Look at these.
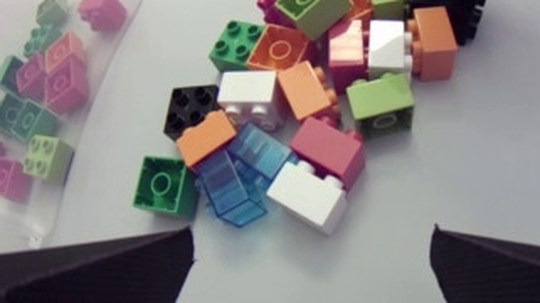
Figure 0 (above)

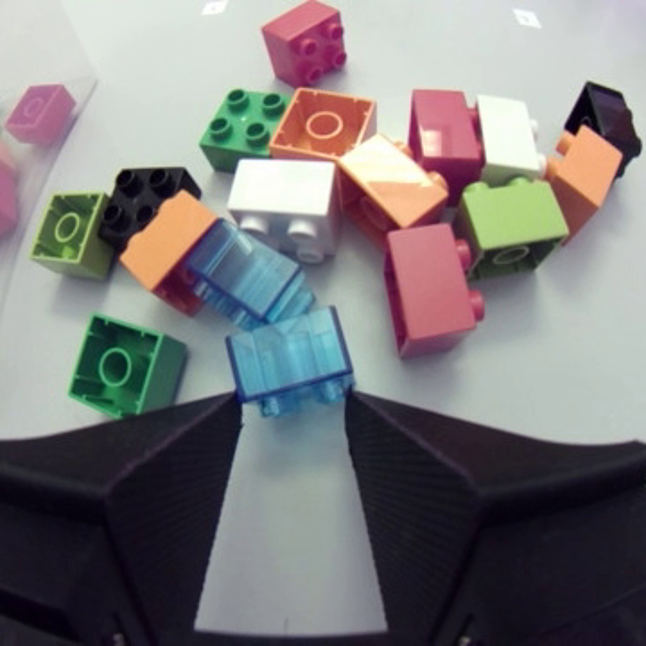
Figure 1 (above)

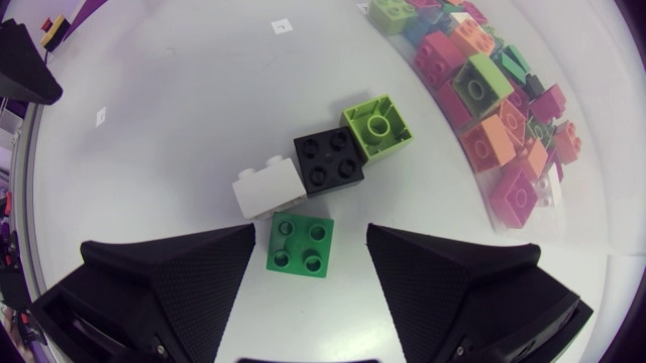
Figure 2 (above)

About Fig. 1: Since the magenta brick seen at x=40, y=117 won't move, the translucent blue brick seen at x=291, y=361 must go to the left in the image to meet it.
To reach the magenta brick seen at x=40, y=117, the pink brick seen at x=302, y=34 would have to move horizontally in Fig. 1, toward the left.
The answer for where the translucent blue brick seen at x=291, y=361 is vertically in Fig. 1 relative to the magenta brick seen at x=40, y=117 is down.
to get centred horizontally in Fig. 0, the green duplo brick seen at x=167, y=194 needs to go right.
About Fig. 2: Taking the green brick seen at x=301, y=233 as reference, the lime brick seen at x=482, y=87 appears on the right side in the photo.
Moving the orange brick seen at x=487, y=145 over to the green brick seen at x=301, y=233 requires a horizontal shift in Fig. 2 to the left.
